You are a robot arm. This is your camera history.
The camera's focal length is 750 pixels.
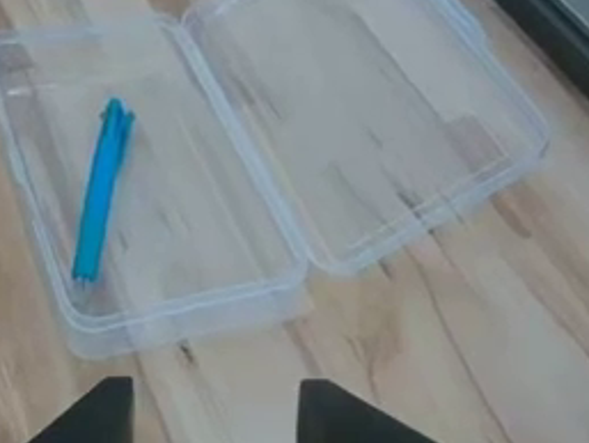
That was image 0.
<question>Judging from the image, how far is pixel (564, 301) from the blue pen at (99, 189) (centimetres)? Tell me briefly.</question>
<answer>25.5 cm</answer>
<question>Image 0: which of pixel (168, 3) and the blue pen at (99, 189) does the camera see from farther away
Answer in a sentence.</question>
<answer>The more distant is pixel (168, 3).</answer>
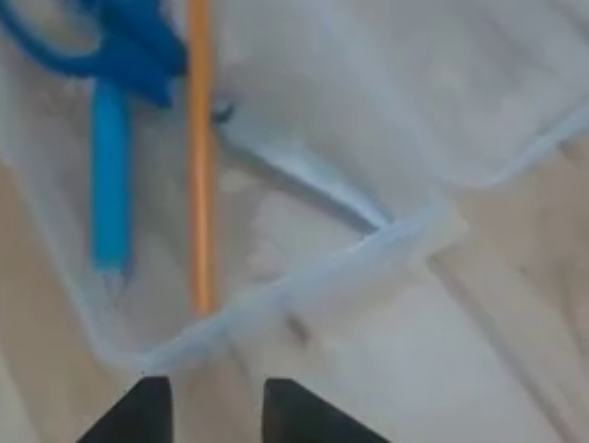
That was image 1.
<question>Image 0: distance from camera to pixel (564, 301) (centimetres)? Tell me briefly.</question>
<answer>42.2 cm from the camera.</answer>
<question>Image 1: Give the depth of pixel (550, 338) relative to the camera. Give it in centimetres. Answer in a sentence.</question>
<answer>Its depth is about 27.1 cm.</answer>
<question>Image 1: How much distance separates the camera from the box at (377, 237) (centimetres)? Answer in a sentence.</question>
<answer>It's 28.6 cm away.</answer>
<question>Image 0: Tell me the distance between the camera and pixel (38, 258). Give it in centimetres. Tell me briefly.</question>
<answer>Estimated at 39.1 cm.</answer>
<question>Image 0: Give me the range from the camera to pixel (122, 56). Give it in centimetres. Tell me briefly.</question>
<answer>Looks like 49.6 cm.</answer>
